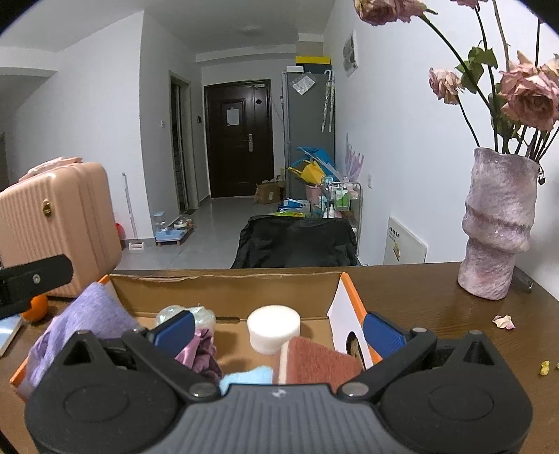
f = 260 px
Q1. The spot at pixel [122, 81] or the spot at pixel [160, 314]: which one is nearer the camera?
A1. The spot at pixel [160, 314]

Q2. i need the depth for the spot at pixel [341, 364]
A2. About 0.2 m

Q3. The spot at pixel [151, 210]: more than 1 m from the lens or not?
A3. Yes

